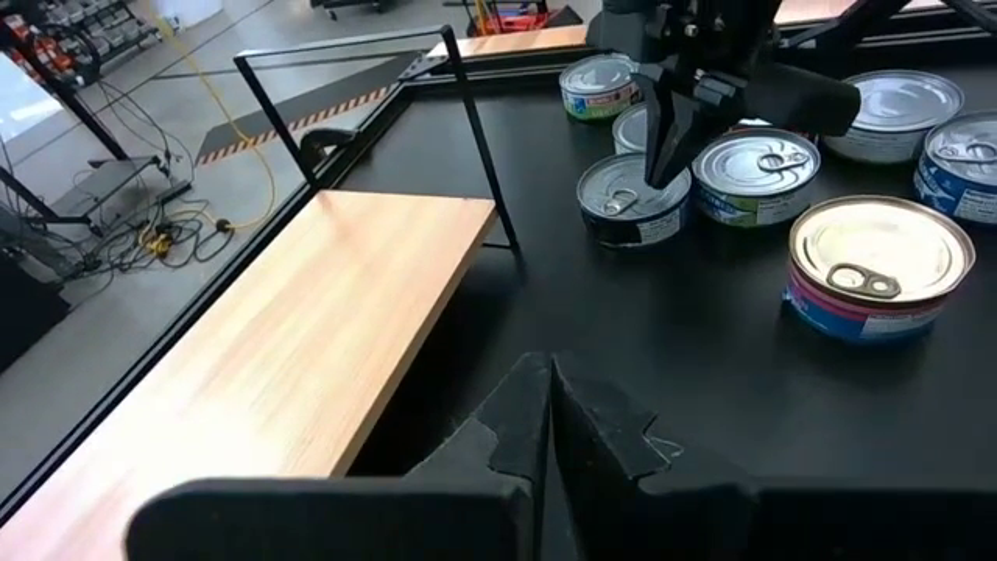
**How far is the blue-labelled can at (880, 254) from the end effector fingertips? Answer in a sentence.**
The distance from the fingertips to the blue-labelled can at (880, 254) is 26.5 cm.

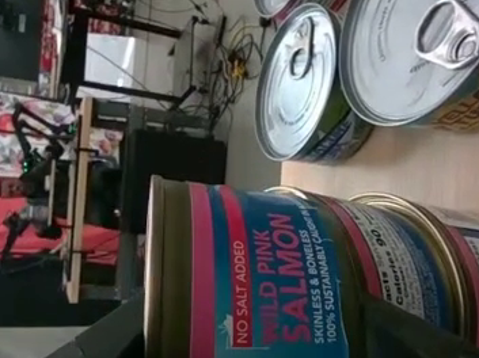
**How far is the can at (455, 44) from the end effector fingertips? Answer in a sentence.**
The distance from the fingertips to the can at (455, 44) is 11.9 cm.

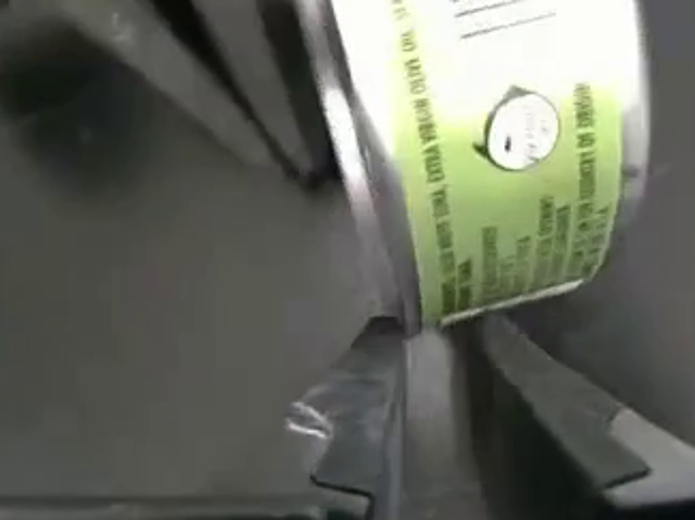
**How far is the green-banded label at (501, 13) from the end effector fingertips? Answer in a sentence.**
The distance from the fingertips to the green-banded label at (501, 13) is 5.7 cm.

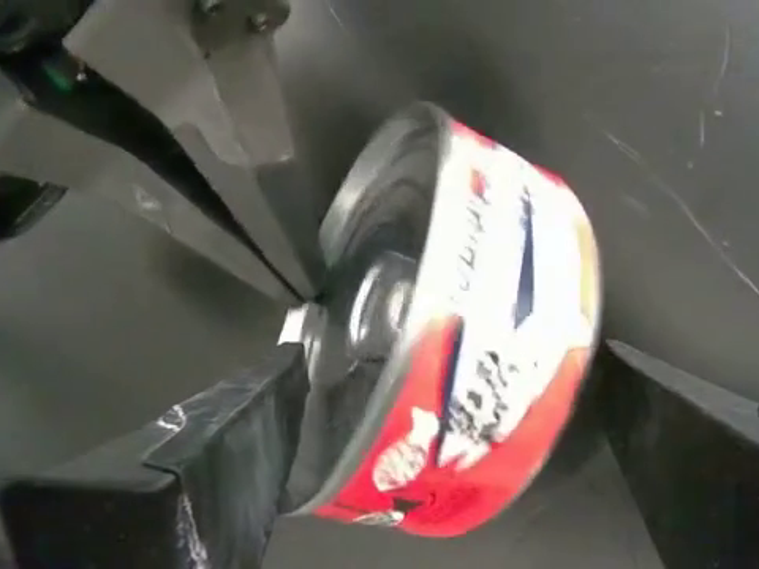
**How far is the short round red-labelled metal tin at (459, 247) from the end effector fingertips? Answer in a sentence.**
The distance from the fingertips to the short round red-labelled metal tin at (459, 247) is 3.2 cm.

